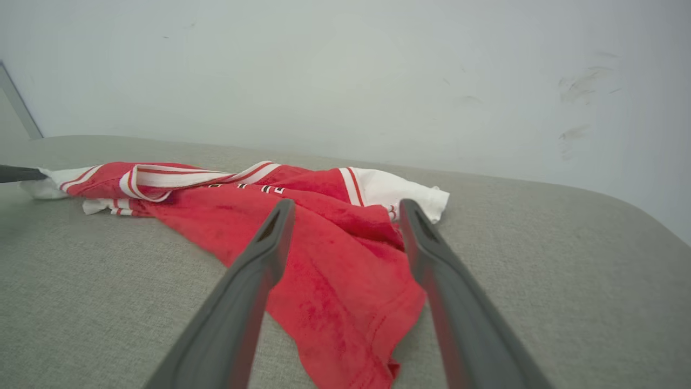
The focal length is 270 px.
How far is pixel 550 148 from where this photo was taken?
1.730 feet

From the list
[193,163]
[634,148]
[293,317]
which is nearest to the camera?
[293,317]

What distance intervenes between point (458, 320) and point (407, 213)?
0.131ft

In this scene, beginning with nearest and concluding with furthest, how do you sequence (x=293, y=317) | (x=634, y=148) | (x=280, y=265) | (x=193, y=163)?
(x=280, y=265), (x=293, y=317), (x=193, y=163), (x=634, y=148)

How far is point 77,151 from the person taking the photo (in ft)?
1.376

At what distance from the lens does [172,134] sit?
679mm

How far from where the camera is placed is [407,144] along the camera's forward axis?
577mm

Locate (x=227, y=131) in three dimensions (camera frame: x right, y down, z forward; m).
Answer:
(-0.285, -0.148, 0.643)

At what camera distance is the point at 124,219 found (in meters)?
0.261

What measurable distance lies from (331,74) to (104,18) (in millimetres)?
536

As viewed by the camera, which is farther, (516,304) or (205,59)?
(205,59)

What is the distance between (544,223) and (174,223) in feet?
1.254

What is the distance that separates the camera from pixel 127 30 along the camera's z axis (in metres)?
0.563

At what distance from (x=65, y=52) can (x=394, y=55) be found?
813 mm

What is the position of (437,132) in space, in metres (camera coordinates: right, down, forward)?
(0.197, -0.125, 0.553)

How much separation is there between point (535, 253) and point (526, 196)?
0.399ft

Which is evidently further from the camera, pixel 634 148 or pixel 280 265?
pixel 634 148

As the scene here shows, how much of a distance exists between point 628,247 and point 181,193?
1.498ft

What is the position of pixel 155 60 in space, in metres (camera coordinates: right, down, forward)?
(-0.430, -0.300, 0.586)

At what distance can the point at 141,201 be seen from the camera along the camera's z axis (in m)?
0.257

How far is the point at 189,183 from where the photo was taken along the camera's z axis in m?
0.254

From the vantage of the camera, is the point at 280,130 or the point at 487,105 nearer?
the point at 487,105

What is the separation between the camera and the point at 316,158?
1.403 feet
